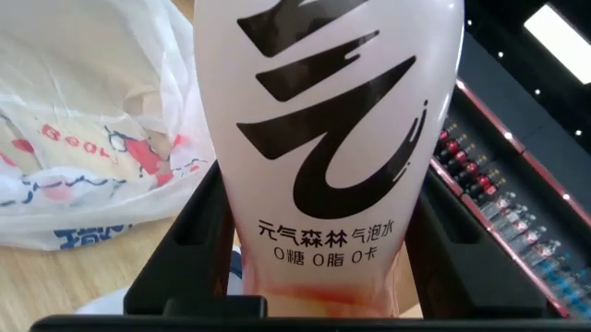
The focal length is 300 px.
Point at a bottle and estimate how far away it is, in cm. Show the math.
Position in the image: (526, 239)
Edge pixels: (512, 248), (545, 228)
Size in pixels = sqrt((545 - 512)**2 + (248 - 228)**2) = 39 px
Physical size ~ 21.5 cm
Distance = focal length * physical size / size in pixels = 300 * 21.5 / 39 = 165.4 cm
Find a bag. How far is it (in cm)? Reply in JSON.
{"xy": [107, 157], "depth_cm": 28.3}
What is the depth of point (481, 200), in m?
1.79
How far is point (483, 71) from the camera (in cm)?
215.1
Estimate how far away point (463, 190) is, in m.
1.83
